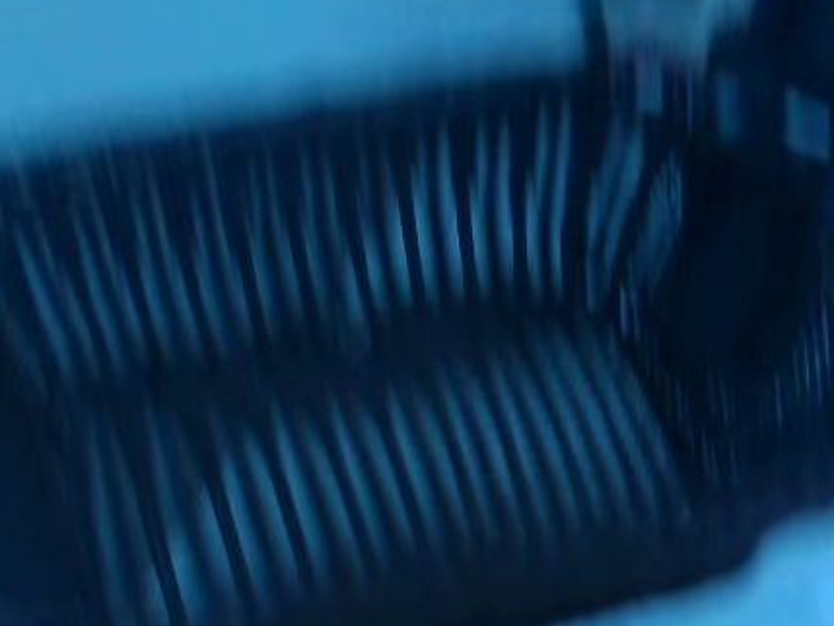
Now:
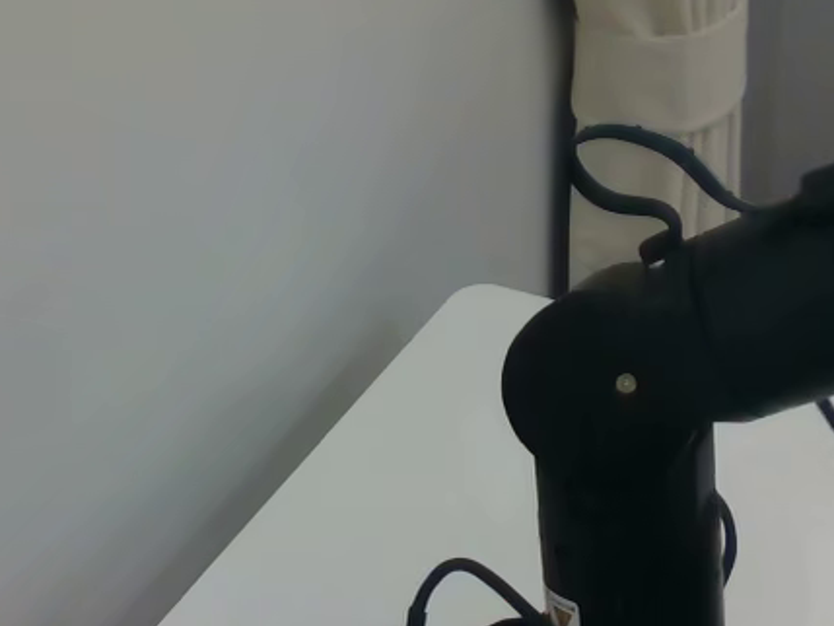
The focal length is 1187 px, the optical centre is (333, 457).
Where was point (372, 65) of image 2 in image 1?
out of view
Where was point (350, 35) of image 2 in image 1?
out of view
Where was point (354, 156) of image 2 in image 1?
out of view
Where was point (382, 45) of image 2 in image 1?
out of view
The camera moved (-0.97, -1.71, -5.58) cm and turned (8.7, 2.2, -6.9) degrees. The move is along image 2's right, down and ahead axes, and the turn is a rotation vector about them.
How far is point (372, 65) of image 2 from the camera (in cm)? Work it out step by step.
Same point in image 1: out of view, so can't triangulate
Estimated depth ~ 100.8 cm
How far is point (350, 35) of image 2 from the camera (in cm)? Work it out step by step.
Same point in image 1: out of view, so can't triangulate
Estimated depth ~ 96.6 cm
